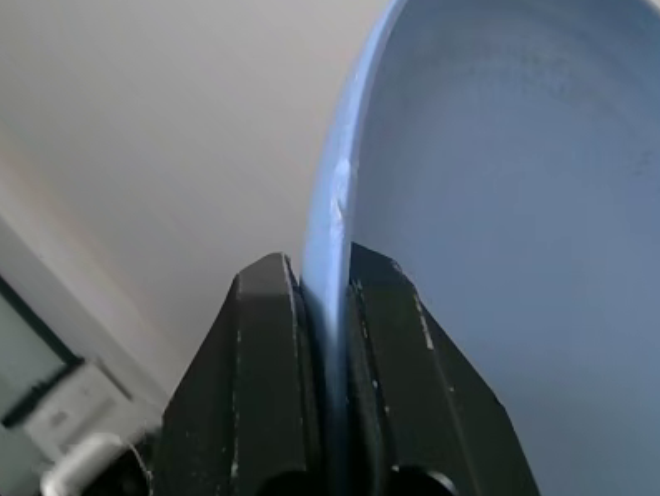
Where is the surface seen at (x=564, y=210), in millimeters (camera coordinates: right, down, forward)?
(58, -9, 173)

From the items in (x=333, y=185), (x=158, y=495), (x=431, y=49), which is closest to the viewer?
(x=158, y=495)

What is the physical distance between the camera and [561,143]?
175mm

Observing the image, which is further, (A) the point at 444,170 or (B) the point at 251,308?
(A) the point at 444,170

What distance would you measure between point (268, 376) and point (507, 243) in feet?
0.326

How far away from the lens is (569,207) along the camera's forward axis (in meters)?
0.175

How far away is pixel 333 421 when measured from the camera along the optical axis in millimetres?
72

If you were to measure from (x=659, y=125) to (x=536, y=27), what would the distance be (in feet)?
0.185

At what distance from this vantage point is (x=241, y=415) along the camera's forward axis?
6.3 centimetres

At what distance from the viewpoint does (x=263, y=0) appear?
33.41 inches

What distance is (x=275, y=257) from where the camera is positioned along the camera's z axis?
0.085m

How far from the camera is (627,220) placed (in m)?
0.190

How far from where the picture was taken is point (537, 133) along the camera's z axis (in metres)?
0.168

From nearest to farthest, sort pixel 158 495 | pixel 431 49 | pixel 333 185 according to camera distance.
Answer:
pixel 158 495, pixel 333 185, pixel 431 49

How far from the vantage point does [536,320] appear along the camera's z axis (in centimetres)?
15.5

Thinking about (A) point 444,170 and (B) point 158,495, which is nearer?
(B) point 158,495

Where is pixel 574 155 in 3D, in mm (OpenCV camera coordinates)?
(62, -24, 179)

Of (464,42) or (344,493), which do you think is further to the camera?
(464,42)

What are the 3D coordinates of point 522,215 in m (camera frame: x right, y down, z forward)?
(0.044, -0.008, 0.160)

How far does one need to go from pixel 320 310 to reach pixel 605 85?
0.458 feet

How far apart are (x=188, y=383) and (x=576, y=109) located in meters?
0.145
